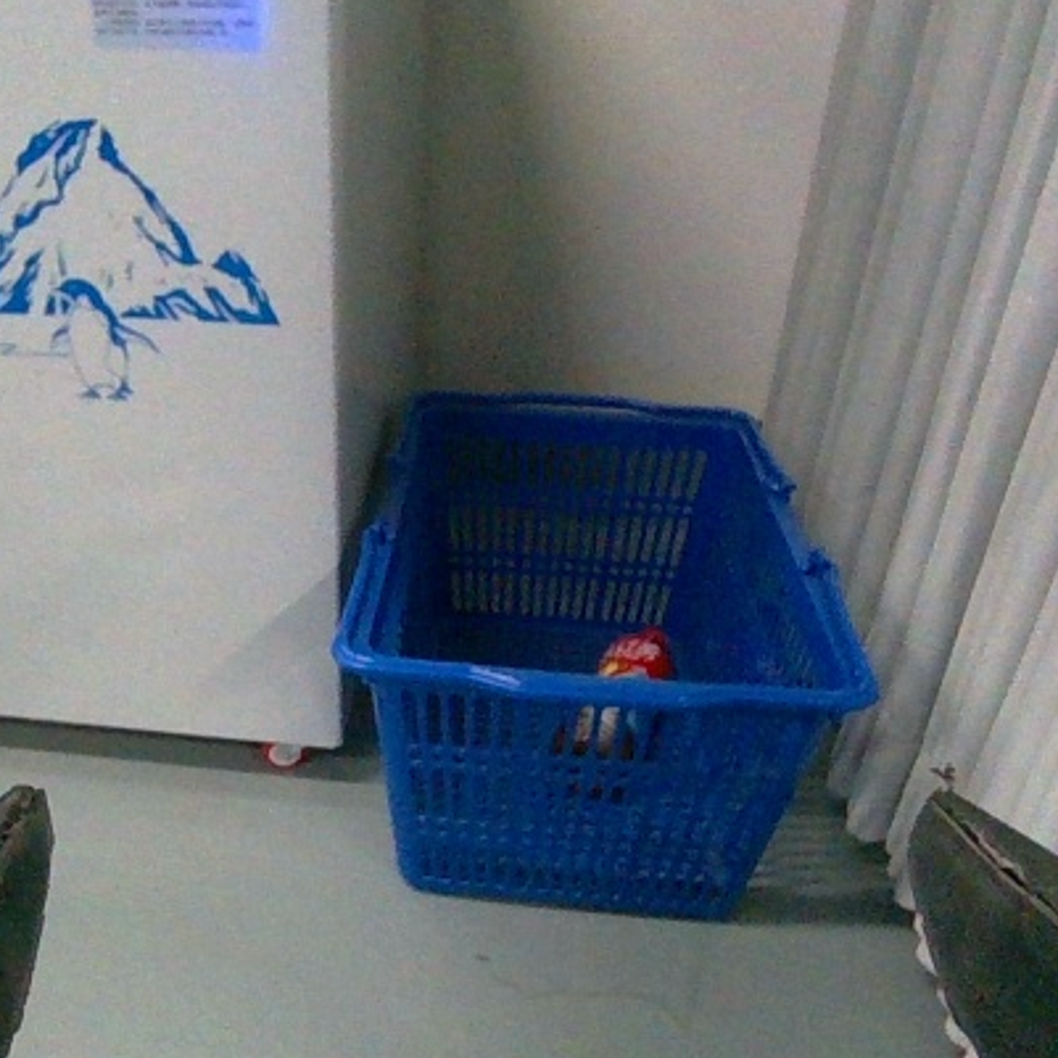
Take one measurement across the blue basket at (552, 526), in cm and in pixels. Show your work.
Physical size ~ 33.4 cm
Opposite edges: (342, 628), (875, 681)
Size in pixels = sqrt((875 - 342)**2 + (681 - 628)**2) = 536 px
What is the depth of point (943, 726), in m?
0.748
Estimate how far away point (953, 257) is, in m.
0.739
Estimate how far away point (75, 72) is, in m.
0.618
